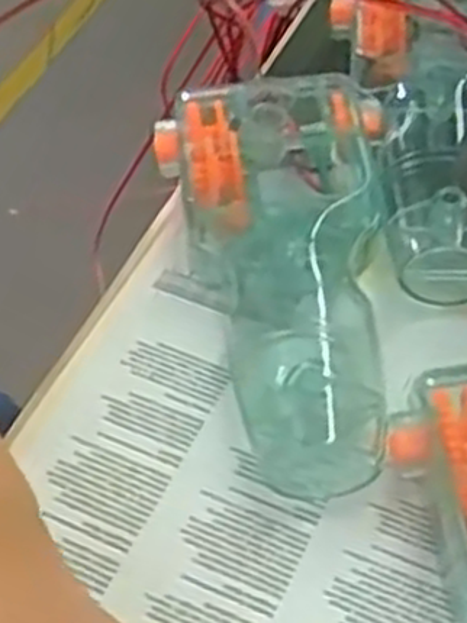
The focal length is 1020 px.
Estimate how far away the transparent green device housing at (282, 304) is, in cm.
25.3
